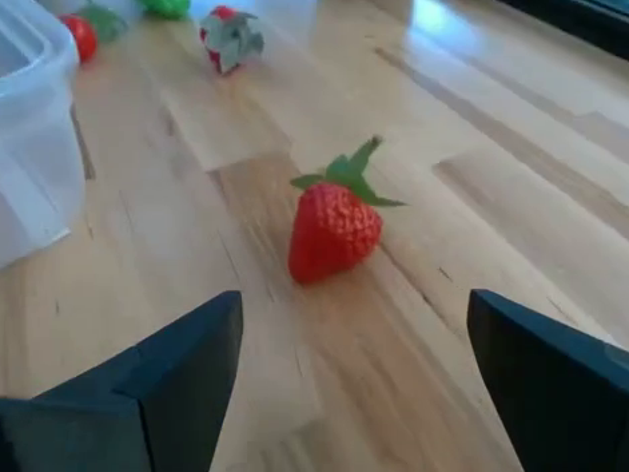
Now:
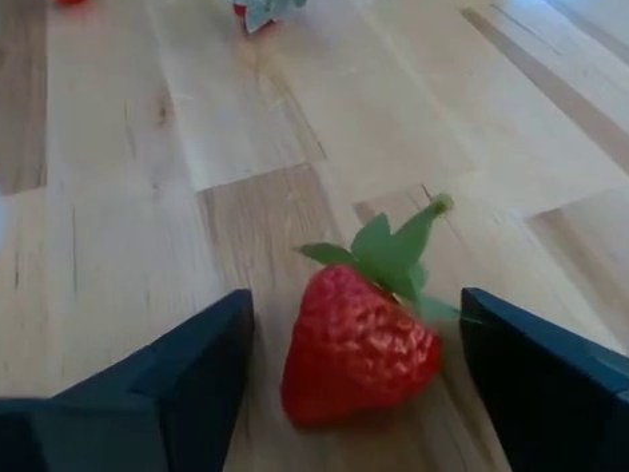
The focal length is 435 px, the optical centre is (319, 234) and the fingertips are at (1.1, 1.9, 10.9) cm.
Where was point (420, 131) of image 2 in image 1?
[355, 124]
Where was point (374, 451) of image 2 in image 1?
[350, 294]
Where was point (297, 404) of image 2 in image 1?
[299, 266]
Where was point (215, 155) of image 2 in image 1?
[215, 149]
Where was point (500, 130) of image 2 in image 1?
[407, 120]
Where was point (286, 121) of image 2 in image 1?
[260, 125]
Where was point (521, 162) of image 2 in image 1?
[423, 136]
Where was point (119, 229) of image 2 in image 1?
[157, 199]
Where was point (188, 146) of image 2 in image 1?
[194, 145]
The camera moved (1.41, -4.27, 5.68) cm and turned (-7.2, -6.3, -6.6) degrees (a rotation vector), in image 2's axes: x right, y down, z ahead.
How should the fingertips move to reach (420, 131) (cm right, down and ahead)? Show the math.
Same point in image 1: (355, 124)
Lens distortion: small
Corrected for the turn = (355, 124) rotated by (7.2, 6.3, 6.6) degrees = (423, 69)
Shift in y = 69 - 131 = -62 px
Pixels from centre = 69 - 234 = -165 px
Depth = (focal length * move down - pixels from centre * move ahead) / shift = (435 * (-4.27) - (-165) * 5.68) / (-62) = (-1857.45 - (-937.2)) / (-62) = -920.25 / (-62) = 14.8 cm
Right of the camera = (x - centre x) * depth / focal length = (420 - 319) * 14.8 / 435 = 3.4 cm
Down from the camera = (y - centre y) * depth / focal length = (131 - 234) * 14.8 / 435 = -3.5 cm
Offset = (right, down, depth) - fingertips = (3.4, -3.5, 14.8) - (1.1, 1.9, 10.9) = (2.3, -5.4, 3.9) cm
Between the fingers? no
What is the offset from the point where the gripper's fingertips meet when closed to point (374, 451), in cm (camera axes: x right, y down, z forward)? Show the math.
Same point in image 1: (350, 294)
Lens distortion: small
Corrected for the turn = (350, 294) rotated by (7.2, 6.3, 6.6) degrees = (394, 245)
Shift in y = 245 - 451 = -206 px
Pixels from centre = 245 - 234 = 11 px
Depth = (focal length * move down - pixels from centre * move ahead) / shift = (435 * (-4.27) - 11 * 5.68) / (-206) = (-1857.45 - 62.48) / (-206) = -1919.93 / (-206) = 9.3 cm
Right of the camera = (x - centre x) * depth / focal length = (374 - 319) * 9.3 / 435 = 1.2 cm
Down from the camera = (y - centre y) * depth / focal length = (451 - 234) * 9.3 / 435 = 4.6 cm
Offset = (right, down, depth) - fingertips = (1.2, 4.6, 9.3) - (1.1, 1.9, 10.9) = (0.1, 2.7, -1.6) cm
Between the fingers? no
